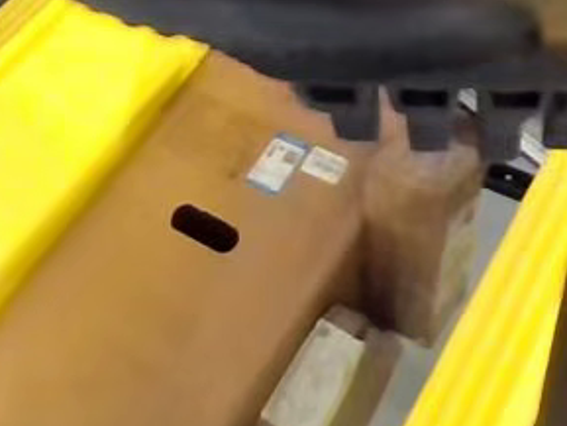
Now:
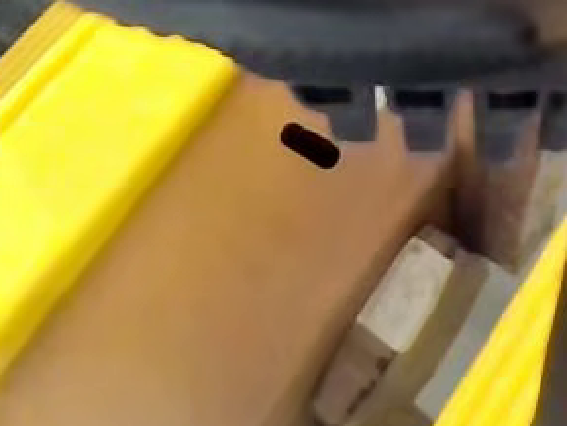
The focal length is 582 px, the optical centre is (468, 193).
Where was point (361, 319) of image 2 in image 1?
[266, 414]
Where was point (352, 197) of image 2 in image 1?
[253, 280]
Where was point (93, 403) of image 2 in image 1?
out of view
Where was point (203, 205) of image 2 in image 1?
[83, 301]
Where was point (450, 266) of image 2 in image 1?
[361, 347]
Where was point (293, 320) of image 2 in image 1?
[188, 424]
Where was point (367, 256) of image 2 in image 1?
[271, 344]
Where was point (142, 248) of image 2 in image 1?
[9, 354]
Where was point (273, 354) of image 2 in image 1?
out of view
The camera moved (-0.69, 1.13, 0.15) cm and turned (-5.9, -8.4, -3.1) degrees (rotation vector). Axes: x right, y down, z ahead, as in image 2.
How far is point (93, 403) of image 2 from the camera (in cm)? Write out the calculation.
Match in image 1: out of view, so can't triangulate
Estimated depth ~ 56.3 cm
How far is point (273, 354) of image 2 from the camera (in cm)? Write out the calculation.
Match in image 1: out of view, so can't triangulate
Estimated depth ~ 51.7 cm
